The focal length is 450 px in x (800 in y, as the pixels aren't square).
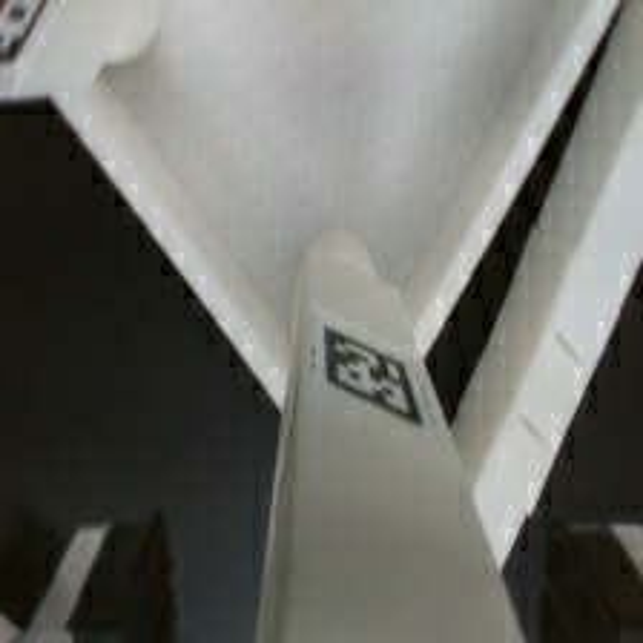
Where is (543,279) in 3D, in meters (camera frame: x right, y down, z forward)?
(0.079, -0.007, 0.165)

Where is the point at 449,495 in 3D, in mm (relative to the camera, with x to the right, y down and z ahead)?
(21, 17, 76)

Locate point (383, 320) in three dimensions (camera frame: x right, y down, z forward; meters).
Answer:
(0.016, 0.001, 0.123)

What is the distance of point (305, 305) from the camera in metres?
0.11

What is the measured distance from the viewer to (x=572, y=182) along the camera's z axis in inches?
6.58

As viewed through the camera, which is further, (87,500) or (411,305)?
(87,500)

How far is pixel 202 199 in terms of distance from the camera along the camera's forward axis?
175mm

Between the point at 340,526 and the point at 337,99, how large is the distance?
0.412 feet

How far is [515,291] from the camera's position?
0.18 m

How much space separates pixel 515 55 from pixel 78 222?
0.17m

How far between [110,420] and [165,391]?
0.079 ft

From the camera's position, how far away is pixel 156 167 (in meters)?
0.17

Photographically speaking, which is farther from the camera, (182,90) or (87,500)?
(87,500)

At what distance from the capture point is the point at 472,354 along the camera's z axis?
18.9 centimetres

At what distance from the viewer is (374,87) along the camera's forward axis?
170 millimetres

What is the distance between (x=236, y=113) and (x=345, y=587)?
13.6 cm

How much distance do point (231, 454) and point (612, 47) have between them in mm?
174

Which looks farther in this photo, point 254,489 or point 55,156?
point 254,489

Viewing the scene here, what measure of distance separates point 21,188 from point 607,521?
257 mm

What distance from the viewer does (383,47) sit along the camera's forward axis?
16.8cm

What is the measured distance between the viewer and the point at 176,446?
7.58 inches
